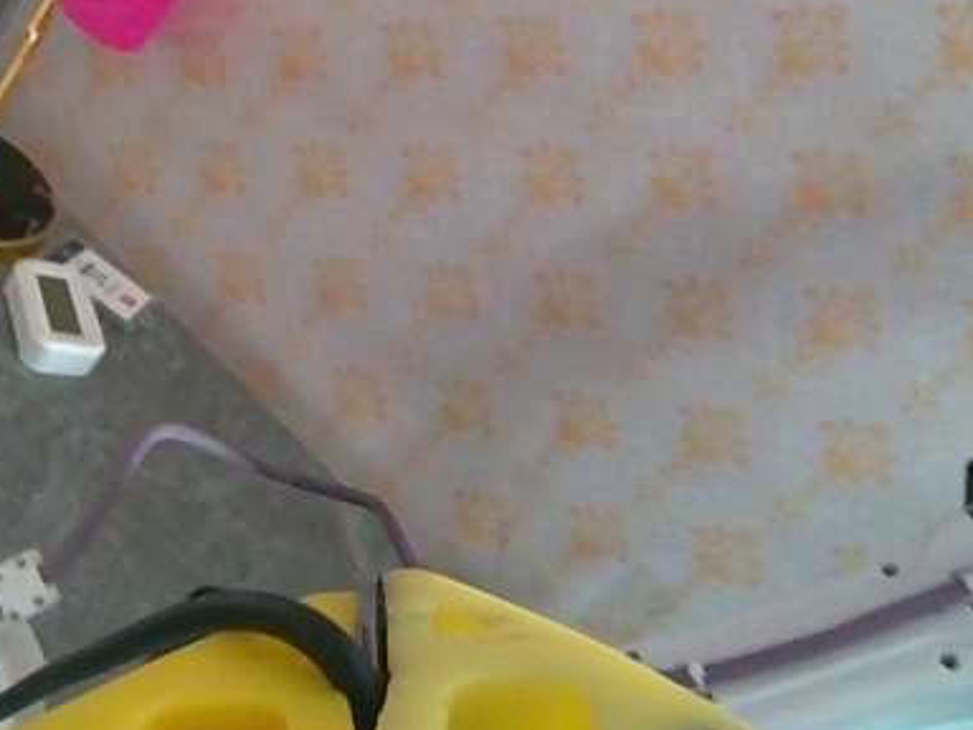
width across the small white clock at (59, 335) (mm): 58
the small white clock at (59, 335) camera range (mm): 680
